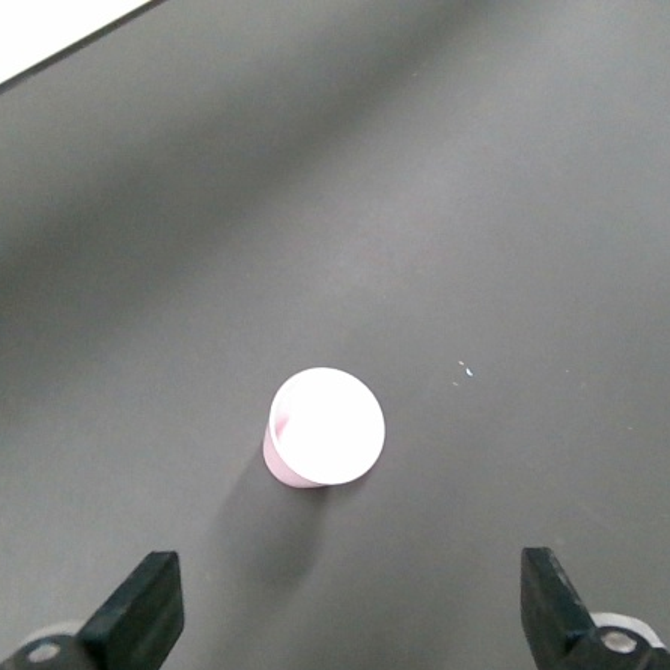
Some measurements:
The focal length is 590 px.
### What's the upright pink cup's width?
0.079 m

